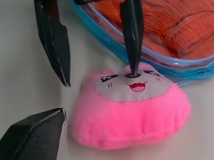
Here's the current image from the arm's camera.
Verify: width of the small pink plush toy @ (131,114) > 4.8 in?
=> No.
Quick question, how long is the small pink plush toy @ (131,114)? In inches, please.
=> About 3.6 in.
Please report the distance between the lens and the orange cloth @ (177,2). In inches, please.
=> About 11.9 in.
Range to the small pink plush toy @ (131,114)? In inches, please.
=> About 7.0 in.
